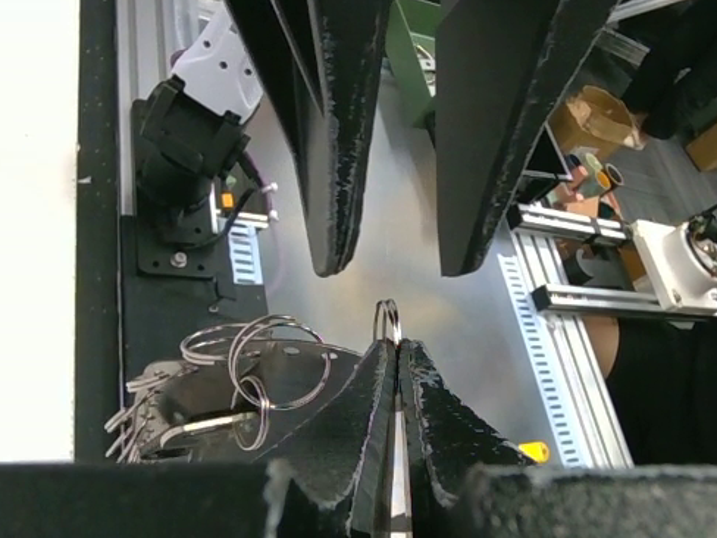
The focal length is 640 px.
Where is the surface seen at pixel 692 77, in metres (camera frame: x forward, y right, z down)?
(2.762, 1.508, -0.866)

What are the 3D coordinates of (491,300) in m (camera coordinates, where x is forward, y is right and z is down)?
(0.774, 0.164, 0.039)

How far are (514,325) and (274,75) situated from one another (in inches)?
26.51

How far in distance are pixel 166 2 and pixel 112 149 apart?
227 mm

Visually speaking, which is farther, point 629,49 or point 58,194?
point 629,49

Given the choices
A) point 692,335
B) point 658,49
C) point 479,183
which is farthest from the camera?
point 658,49

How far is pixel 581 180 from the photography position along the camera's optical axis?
94.75 inches

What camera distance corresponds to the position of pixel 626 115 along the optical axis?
2.622 meters

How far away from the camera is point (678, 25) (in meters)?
2.897

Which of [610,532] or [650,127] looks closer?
[610,532]

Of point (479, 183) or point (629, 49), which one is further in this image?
point (629, 49)

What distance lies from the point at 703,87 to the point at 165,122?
288.9 centimetres

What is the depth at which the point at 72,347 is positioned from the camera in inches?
20.04

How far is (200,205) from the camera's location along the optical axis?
61.2 cm

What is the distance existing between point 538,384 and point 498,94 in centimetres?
66.5

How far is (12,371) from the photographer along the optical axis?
0.480m

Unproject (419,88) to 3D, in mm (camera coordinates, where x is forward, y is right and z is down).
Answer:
(835, 81, -235)

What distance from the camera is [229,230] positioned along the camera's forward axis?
610mm

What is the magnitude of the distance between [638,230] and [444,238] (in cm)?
91.3

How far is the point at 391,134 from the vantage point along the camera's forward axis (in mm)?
825

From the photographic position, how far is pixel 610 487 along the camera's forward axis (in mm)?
32

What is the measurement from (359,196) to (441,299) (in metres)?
0.614

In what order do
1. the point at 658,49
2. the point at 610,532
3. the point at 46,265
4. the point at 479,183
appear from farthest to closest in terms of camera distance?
the point at 658,49 → the point at 46,265 → the point at 479,183 → the point at 610,532
